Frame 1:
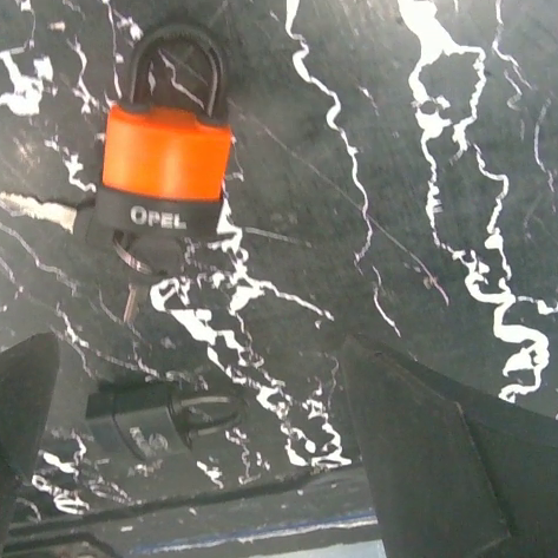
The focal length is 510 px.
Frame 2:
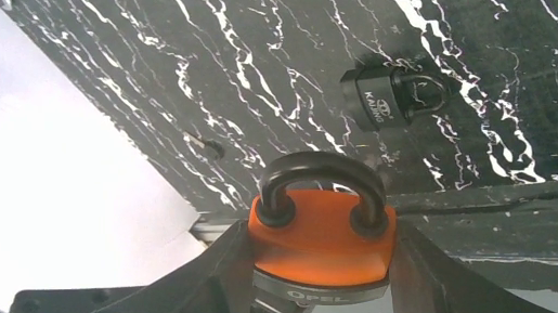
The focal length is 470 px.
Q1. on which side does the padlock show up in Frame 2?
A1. right

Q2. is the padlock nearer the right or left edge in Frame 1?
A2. left

